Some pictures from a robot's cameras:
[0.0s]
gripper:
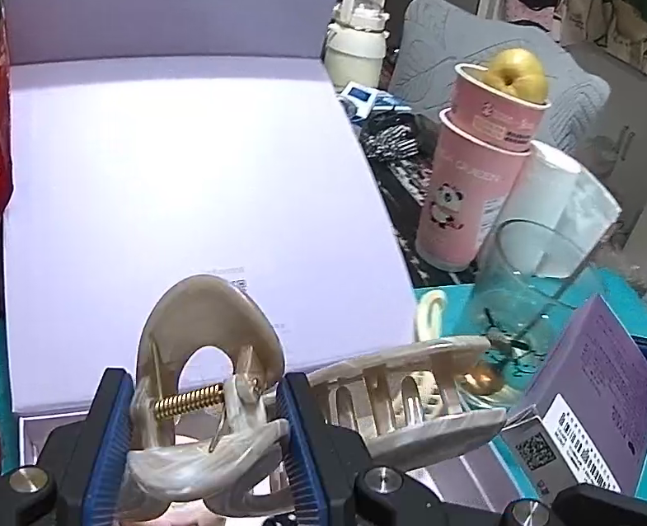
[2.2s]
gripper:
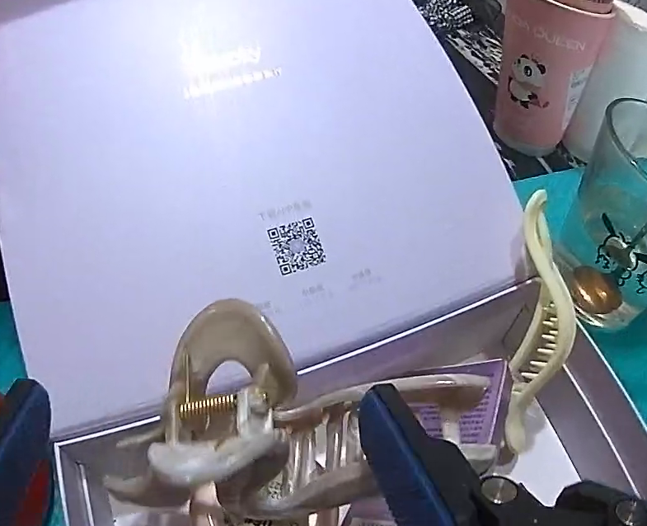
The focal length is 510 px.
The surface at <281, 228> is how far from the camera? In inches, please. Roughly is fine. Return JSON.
{"result_in": 8}
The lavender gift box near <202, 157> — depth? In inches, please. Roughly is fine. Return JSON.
{"result_in": 8}
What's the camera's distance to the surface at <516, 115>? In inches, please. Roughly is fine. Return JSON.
{"result_in": 14}
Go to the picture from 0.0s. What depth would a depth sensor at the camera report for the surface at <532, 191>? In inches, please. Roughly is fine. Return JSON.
{"result_in": 17}
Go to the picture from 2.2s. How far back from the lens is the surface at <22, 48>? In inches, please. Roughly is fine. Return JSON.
{"result_in": 7}
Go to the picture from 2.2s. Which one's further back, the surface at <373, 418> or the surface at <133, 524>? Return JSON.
{"result": "surface at <133, 524>"}
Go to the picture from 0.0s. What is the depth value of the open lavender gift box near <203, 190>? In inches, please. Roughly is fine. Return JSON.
{"result_in": 11}
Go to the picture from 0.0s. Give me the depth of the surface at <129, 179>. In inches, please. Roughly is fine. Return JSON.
{"result_in": 10}
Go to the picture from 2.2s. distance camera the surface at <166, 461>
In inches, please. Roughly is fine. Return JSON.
{"result_in": 4}
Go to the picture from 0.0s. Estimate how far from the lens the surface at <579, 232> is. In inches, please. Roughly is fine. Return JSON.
{"result_in": 17}
